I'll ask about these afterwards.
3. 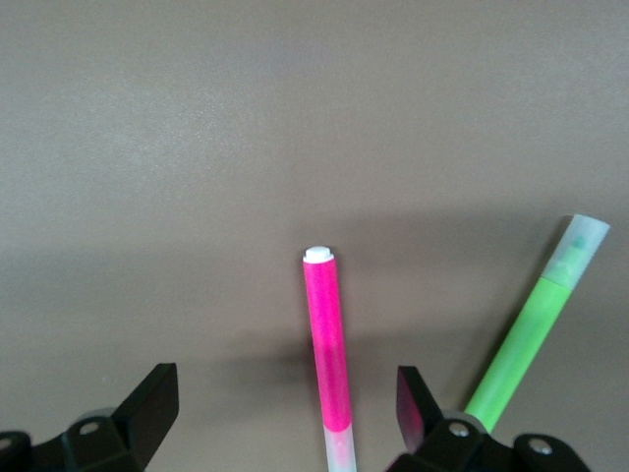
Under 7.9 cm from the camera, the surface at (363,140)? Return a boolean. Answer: False
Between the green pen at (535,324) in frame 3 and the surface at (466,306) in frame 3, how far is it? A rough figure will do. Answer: 3 cm
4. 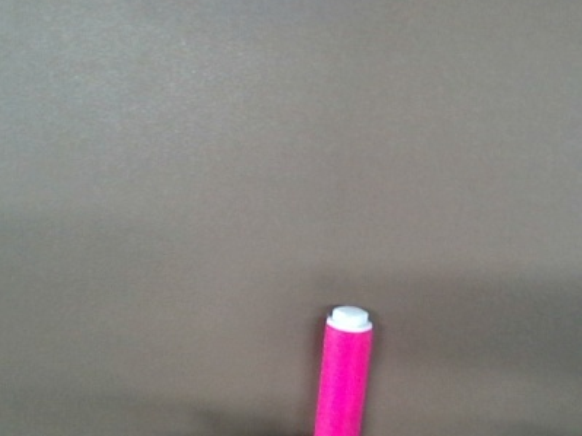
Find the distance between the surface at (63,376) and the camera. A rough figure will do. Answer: 20 cm
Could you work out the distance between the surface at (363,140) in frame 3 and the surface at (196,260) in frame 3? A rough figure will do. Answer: 10 cm
